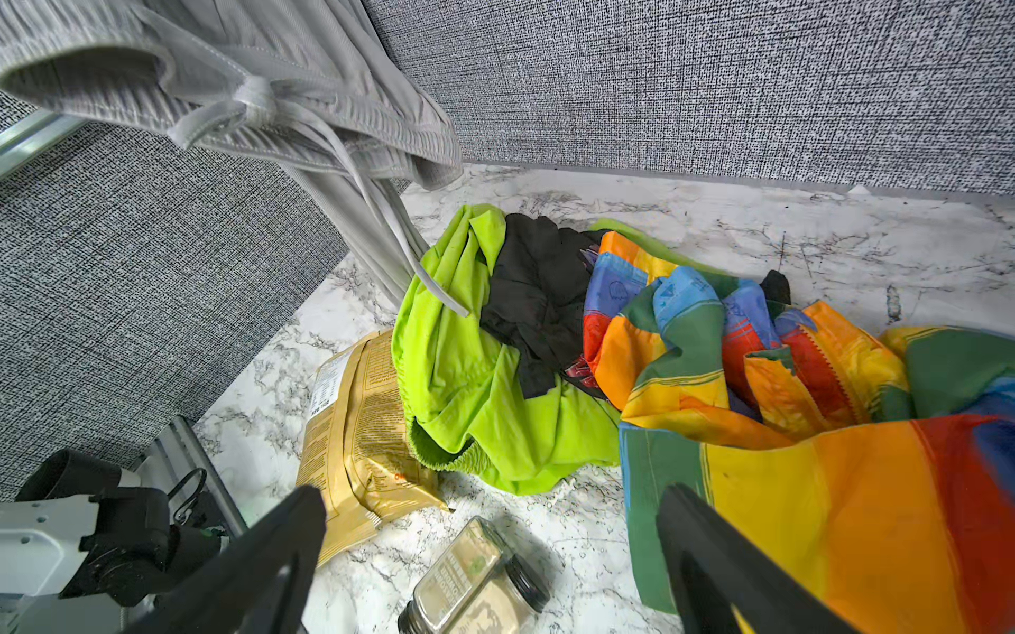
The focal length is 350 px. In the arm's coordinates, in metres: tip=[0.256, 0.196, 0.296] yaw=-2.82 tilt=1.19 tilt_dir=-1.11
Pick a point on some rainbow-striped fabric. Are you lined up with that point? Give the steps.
Rainbow-striped fabric: at (797, 466)
Where the gripper would land if lowered vertically: (604, 586)
Offset right in the picture ≈ 0.118 m
Offset up in the picture ≈ 0.031 m
Picture right, in the arm's axes = (cos(yaw), sin(yaw)) = (cos(-2.82), sin(-2.82)) = (-0.949, -0.316)
Picture up, in the arm's axes = (-sin(yaw), cos(yaw)) = (0.316, -0.949)
Move = offset right × picture right + offset up × picture up = 0.118 × (-0.949, -0.316) + 0.031 × (0.316, -0.949) = (-0.102, -0.067) m
New position = tip + move = (0.256, 0.196) + (-0.102, -0.067) = (0.154, 0.129) m
Distance to move = √((-0.102)² + (-0.067)²) = 0.122 m
Lined up (within 0.02 m)? 0.122 ≥ 0.02, so no
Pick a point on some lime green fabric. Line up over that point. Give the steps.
Lime green fabric: at (471, 383)
Where the gripper would land if lowered vertically: (604, 586)
Offset right in the picture ≈ -0.058 m
Offset up in the picture ≈ 0.106 m
Picture right, in the arm's axes = (cos(yaw), sin(yaw)) = (cos(-2.82), sin(-2.82)) = (-0.949, -0.316)
Picture up, in the arm's axes = (-sin(yaw), cos(yaw)) = (0.316, -0.949)
Move = offset right × picture right + offset up × picture up = -0.058 × (-0.949, -0.316) + 0.106 × (0.316, -0.949) = (0.089, -0.082) m
New position = tip + move = (0.256, 0.196) + (0.089, -0.082) = (0.345, 0.114) m
Distance to move = √(0.089² + (-0.082)²) = 0.121 m
Lined up to begin with (within 0.02 m)? 0.121 ≥ 0.02, so no
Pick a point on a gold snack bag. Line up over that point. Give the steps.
Gold snack bag: at (356, 429)
Where the gripper would land if lowered vertically: (604, 586)
Offset right in the picture ≈ -0.232 m
Offset up in the picture ≈ 0.133 m
Picture right, in the arm's axes = (cos(yaw), sin(yaw)) = (cos(-2.82), sin(-2.82)) = (-0.949, -0.316)
Picture up, in the arm's axes = (-sin(yaw), cos(yaw)) = (0.316, -0.949)
Move = offset right × picture right + offset up × picture up = -0.232 × (-0.949, -0.316) + 0.133 × (0.316, -0.949) = (0.262, -0.053) m
New position = tip + move = (0.256, 0.196) + (0.262, -0.053) = (0.518, 0.143) m
Distance to move = √(0.262² + (-0.053)²) = 0.267 m
Lined up to begin with (within 0.02 m)? 0.267 ≥ 0.02, so no
